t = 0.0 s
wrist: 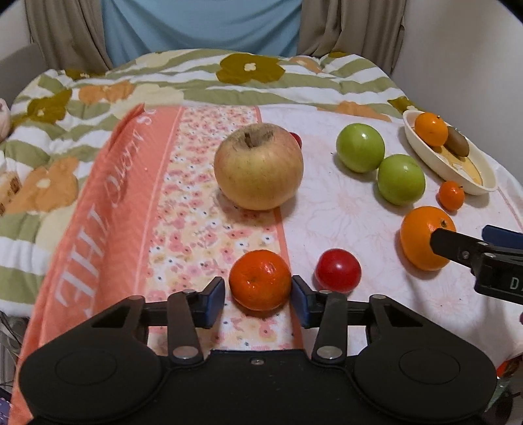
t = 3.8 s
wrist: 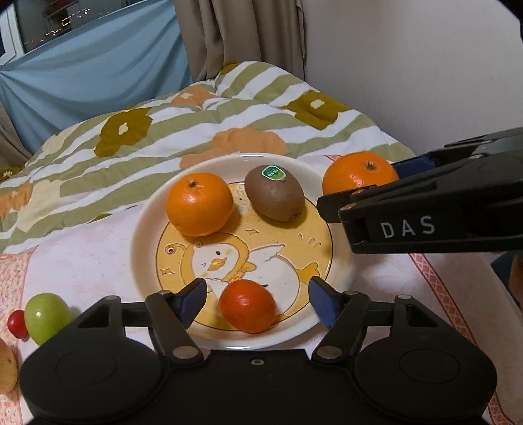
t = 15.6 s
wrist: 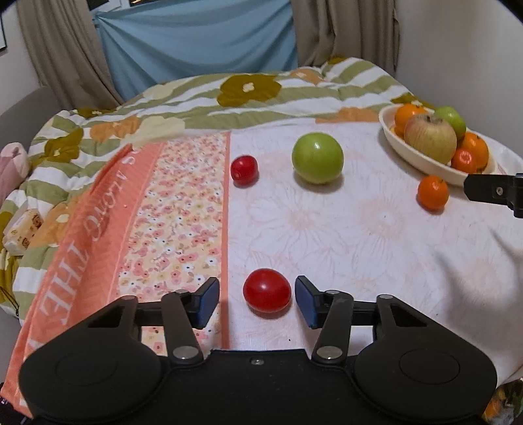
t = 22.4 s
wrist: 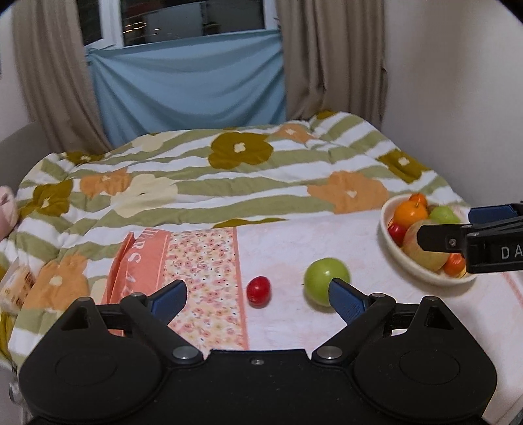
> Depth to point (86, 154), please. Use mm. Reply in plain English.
The distance from the camera to point (86, 154) comes out to 1133 millimetres.
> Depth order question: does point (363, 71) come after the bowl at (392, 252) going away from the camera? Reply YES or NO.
YES
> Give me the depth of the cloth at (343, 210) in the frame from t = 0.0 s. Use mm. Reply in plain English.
The cloth at (343, 210) in the frame from t = 0.0 s has a depth from the camera of 220 millimetres.
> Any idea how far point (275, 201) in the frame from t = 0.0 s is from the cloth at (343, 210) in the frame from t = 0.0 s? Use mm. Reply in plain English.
The distance separating point (275, 201) in the frame from t = 0.0 s and the cloth at (343, 210) in the frame from t = 0.0 s is roughly 77 millimetres.
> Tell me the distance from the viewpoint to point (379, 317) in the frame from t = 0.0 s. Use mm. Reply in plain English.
The photo places point (379, 317) in the frame from t = 0.0 s at a depth of 80 millimetres.
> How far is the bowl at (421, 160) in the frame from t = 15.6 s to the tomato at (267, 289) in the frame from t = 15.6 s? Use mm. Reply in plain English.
Going straight from the bowl at (421, 160) in the frame from t = 15.6 s to the tomato at (267, 289) in the frame from t = 15.6 s covers 229 millimetres.
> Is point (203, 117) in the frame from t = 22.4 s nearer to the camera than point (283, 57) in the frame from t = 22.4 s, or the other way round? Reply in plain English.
Of point (283, 57) in the frame from t = 22.4 s and point (203, 117) in the frame from t = 22.4 s, the camera is closer to point (283, 57) in the frame from t = 22.4 s.
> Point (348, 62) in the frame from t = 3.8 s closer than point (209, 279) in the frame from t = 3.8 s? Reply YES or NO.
NO
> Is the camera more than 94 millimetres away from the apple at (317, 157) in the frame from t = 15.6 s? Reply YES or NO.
YES
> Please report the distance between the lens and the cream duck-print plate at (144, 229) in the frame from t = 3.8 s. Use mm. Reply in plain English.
The depth of the cream duck-print plate at (144, 229) in the frame from t = 3.8 s is 215 millimetres.
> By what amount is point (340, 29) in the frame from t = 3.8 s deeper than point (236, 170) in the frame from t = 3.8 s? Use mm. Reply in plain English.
How much farther point (340, 29) in the frame from t = 3.8 s is than point (236, 170) in the frame from t = 3.8 s from the camera: 506 millimetres.
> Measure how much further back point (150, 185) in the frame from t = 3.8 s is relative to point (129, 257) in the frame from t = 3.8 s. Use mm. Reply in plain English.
Relative to the camera, point (150, 185) in the frame from t = 3.8 s is deeper than point (129, 257) in the frame from t = 3.8 s by 385 millimetres.
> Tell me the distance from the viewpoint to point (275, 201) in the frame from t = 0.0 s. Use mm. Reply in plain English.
Point (275, 201) in the frame from t = 0.0 s lies at roughly 184 millimetres from the camera.
